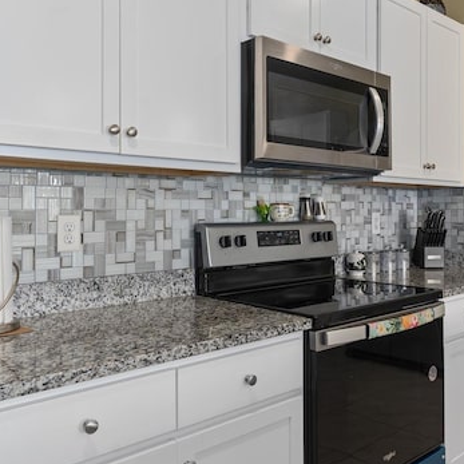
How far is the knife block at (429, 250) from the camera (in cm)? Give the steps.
Edges: (428, 228), (428, 269)
Physical size ≈ 22.0 cm
Size in pixels = 269 − 228 = 41 px
Focal length ≈ 520 px
Depth = focal length × physical size ÷ size in pixels = 520 × 22.0 ÷ 41 = 279.0 cm
